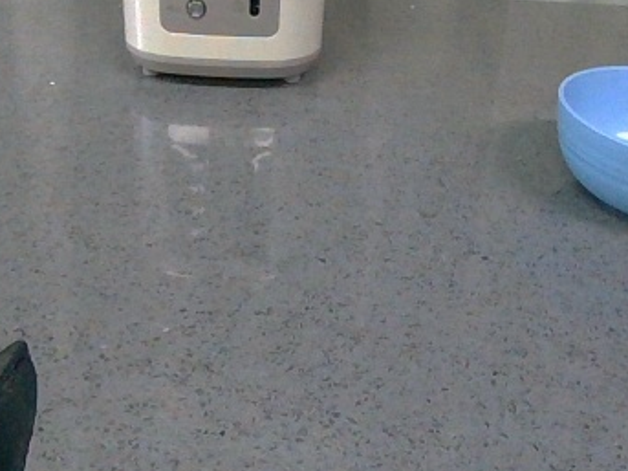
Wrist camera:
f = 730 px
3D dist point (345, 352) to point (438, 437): 6 centimeters.
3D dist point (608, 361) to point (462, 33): 46 centimeters.
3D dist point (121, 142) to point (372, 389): 26 centimeters.
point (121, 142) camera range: 47 centimeters.
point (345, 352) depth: 32 centimeters.
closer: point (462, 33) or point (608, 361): Point (608, 361).
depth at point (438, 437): 28 centimeters.
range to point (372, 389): 30 centimeters.
